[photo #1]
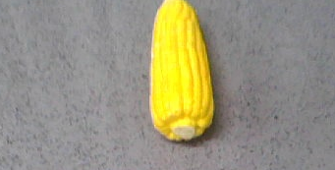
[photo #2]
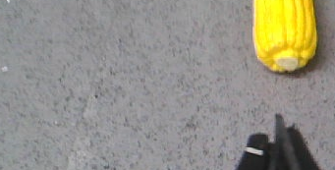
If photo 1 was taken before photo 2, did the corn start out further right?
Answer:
no
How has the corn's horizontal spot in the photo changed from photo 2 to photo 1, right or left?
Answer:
left
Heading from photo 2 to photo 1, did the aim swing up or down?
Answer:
up
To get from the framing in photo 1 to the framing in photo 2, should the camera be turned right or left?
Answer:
left
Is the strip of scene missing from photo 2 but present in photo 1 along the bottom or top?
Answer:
top
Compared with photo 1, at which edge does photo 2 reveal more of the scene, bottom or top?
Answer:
bottom
